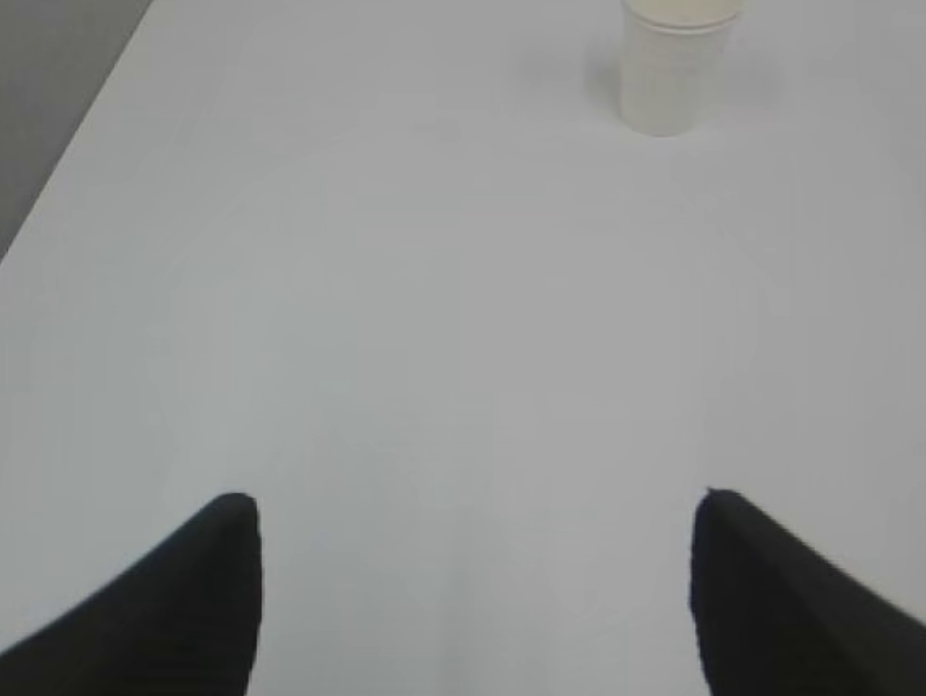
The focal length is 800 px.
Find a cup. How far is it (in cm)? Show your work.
Location: (679, 51)
Opposite edges: (621, 52), (724, 57)
Size in the image = sqrt((724 - 621)^2 + (57 - 52)^2) = 103 px
Physical size ≈ 6.3 cm
Depth = focal length * physical size / size in the image = 800 * 6.3 / 103 = 48.9 cm
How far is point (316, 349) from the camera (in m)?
0.433
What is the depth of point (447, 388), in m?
0.417
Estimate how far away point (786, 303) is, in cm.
44.9
